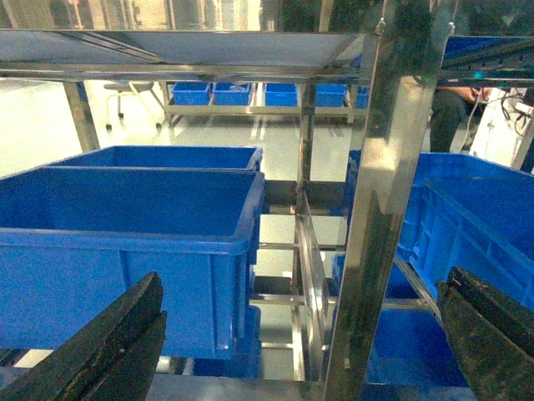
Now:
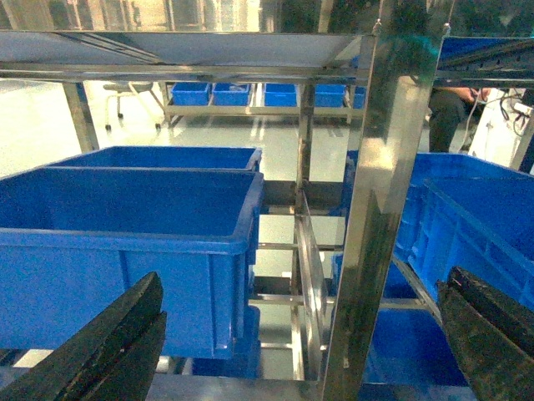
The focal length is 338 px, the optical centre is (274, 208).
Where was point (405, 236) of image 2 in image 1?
[406, 237]
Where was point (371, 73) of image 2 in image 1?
[374, 72]
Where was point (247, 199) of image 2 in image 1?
[248, 199]
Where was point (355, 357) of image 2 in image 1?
[356, 357]
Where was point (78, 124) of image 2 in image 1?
[79, 124]
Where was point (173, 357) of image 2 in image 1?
[173, 357]
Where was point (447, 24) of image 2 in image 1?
[451, 23]
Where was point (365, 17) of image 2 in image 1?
[367, 16]
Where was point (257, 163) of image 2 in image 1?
[258, 162]
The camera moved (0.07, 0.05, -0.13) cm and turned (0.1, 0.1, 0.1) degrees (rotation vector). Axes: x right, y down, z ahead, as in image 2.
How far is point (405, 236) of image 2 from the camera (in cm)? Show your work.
Same point in image 1: (406, 237)
Lens distortion: small
Without the rotation = (406, 237) rotated by (-0.1, -0.1, -0.1) degrees = (405, 237)
Disparity in y = 237 - 236 = 1 px, too small to triangulate
Estimated depth: about 66.0 cm
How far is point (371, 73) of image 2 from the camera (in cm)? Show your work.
Same point in image 1: (374, 72)
Lens distortion: small
Without the rotation = (374, 72) rotated by (-0.1, -0.1, -0.1) degrees = (373, 73)
Disparity in x = 373 - 371 = 2 px, too small to triangulate
Estimated depth: about 18.5 cm
